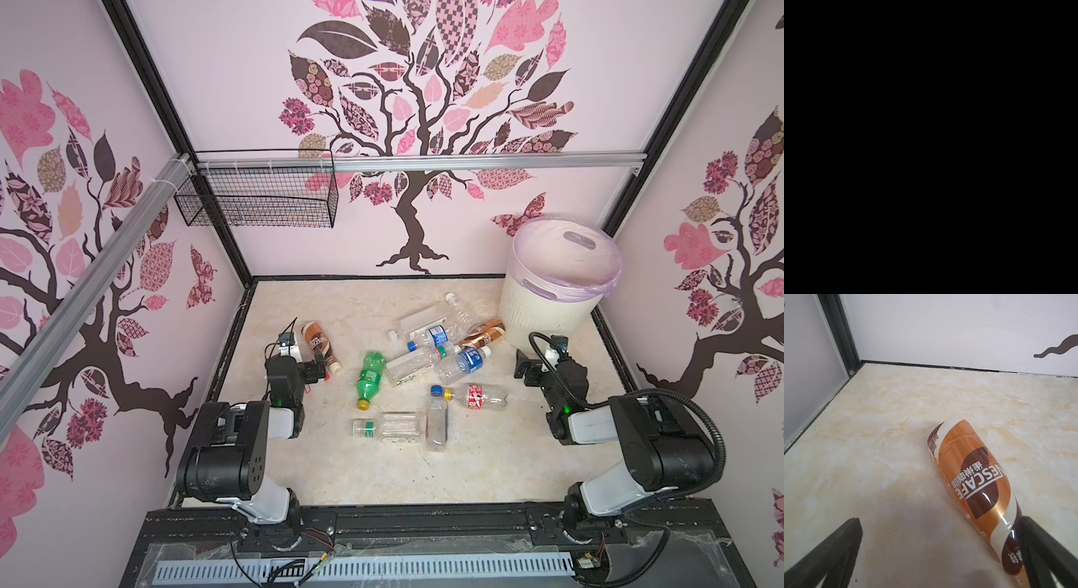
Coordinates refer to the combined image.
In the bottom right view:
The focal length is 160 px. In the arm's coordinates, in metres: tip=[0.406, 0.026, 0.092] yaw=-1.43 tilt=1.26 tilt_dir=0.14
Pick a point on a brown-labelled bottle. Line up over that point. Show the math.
Brown-labelled bottle: at (974, 477)
Spot straight below the gripper: (935, 560)
Gap right in the picture ≈ 0.035 m
Gap up in the picture ≈ 0.047 m
Picture right, in the arm's axes = (cos(yaw), sin(yaw)) = (cos(-1.43), sin(-1.43)) = (0.140, -0.990)
Picture up, in the arm's axes = (-sin(yaw), cos(yaw)) = (0.990, 0.140)
Move = gap right × picture right + gap up × picture up = 0.035 × (0.140, -0.990) + 0.047 × (0.990, 0.140) = (0.051, -0.028) m
Goal = tip + move = (0.406, 0.026) + (0.051, -0.028) = (0.457, -0.002) m
Distance to move = √(0.051² + (-0.028)²) = 0.058 m
Already lined up (within 0.02 m)? 0.058 ≥ 0.02, so no
